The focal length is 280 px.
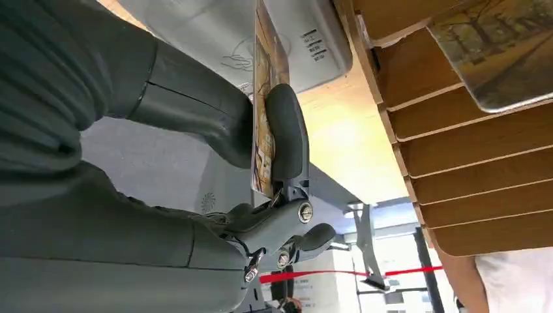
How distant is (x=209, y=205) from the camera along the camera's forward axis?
1.335m

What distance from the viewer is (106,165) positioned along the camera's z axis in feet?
6.747
